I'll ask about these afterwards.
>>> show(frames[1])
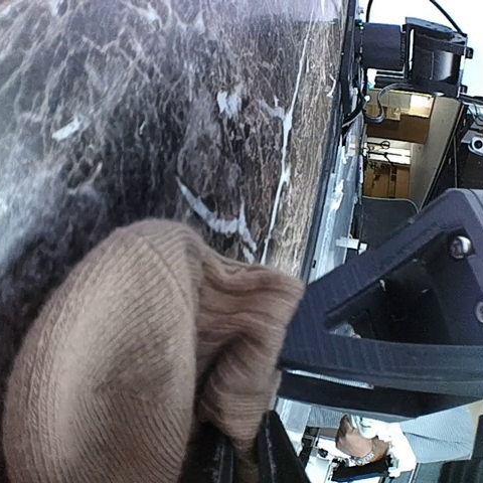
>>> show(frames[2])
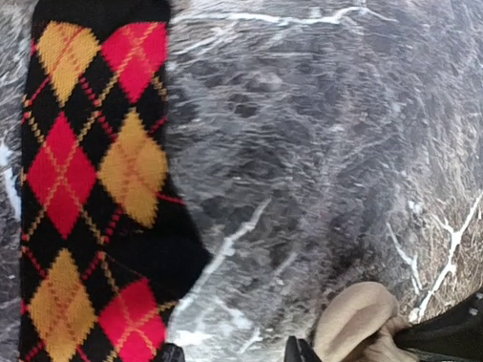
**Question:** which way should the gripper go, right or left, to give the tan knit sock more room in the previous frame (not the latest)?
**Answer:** right

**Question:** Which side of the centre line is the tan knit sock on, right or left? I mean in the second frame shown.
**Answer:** right

